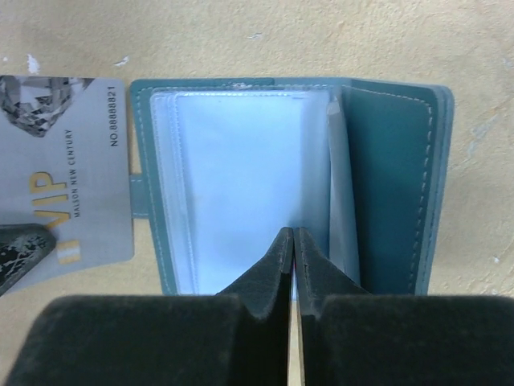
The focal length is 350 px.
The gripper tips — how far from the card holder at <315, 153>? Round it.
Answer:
4 cm
